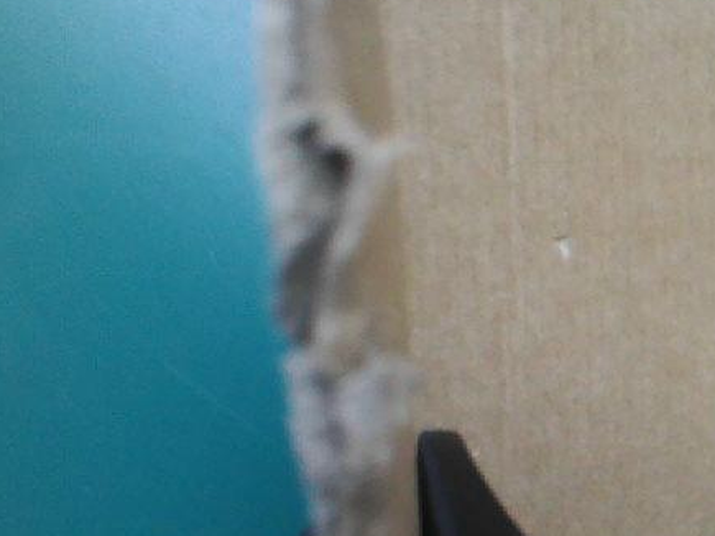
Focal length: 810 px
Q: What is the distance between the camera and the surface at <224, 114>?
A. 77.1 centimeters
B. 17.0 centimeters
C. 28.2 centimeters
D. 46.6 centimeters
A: C. 28.2 centimeters
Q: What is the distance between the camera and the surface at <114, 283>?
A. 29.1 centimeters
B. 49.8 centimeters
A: A. 29.1 centimeters
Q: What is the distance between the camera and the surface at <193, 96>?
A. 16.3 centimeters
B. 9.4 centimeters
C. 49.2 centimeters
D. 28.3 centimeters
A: D. 28.3 centimeters
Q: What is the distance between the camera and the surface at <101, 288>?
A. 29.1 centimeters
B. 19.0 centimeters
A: A. 29.1 centimeters
